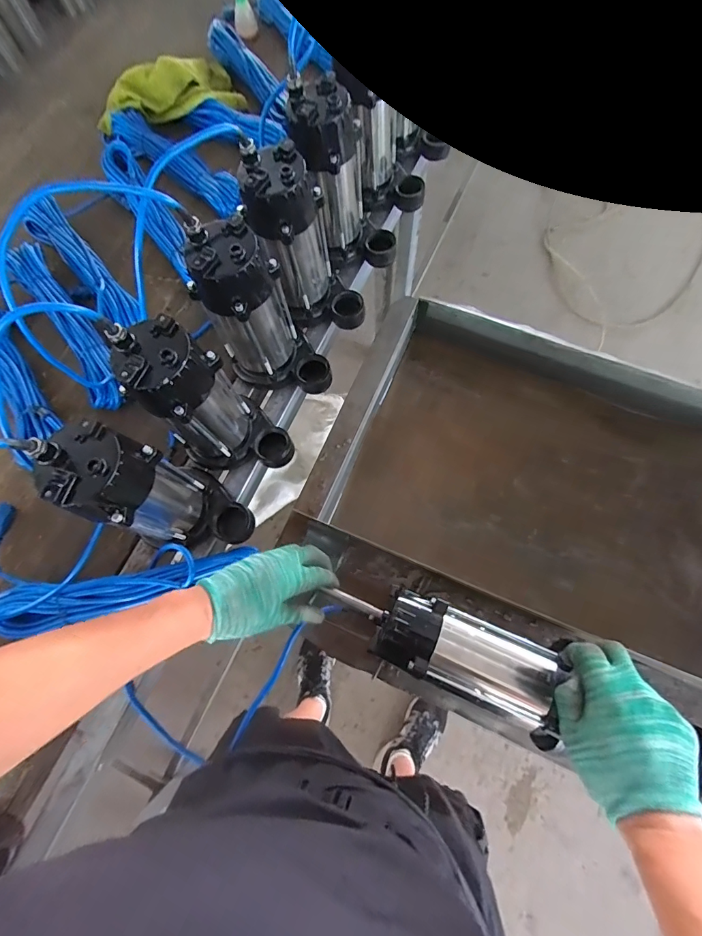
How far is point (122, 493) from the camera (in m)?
0.445
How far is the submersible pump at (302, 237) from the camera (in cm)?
59.5
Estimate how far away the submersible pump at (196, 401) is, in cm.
52.9
